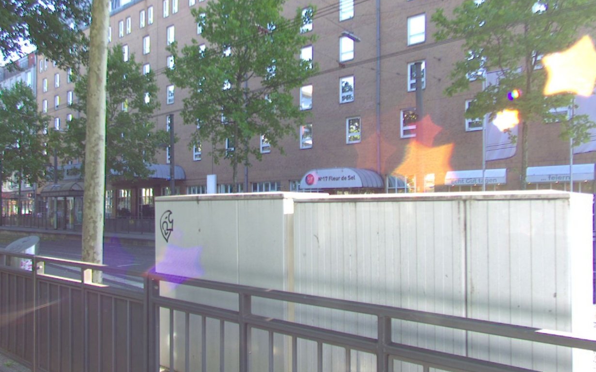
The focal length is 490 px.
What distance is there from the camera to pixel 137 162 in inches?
1144

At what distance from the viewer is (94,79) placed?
4045mm

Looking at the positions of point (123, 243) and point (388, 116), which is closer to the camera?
point (123, 243)

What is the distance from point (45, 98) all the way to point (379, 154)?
161 ft

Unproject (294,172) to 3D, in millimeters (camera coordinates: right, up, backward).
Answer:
(-329, 977, -35777)

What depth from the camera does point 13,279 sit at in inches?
351

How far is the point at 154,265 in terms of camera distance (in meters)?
13.8

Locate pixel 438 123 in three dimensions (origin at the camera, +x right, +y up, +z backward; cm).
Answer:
(811, 356, -2964)

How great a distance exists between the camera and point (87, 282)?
8.92 metres

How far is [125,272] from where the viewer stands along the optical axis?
12348 mm

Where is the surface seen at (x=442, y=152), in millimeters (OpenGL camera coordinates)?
(8270, 1887, -29502)

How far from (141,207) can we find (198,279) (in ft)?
128

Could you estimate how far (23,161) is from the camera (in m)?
38.7

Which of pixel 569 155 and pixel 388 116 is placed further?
pixel 388 116

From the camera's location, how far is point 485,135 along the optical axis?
23.6 m

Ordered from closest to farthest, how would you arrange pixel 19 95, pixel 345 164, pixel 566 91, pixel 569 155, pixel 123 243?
pixel 566 91
pixel 123 243
pixel 569 155
pixel 345 164
pixel 19 95

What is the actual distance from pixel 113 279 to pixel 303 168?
86.2ft

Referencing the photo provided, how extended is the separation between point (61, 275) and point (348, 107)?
2594 centimetres

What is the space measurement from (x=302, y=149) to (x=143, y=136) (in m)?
12.0

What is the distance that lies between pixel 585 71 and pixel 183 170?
34200mm

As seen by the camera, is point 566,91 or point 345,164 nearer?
point 566,91

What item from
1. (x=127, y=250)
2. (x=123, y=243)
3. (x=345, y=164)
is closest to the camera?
(x=127, y=250)

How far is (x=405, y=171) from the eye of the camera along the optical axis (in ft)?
101
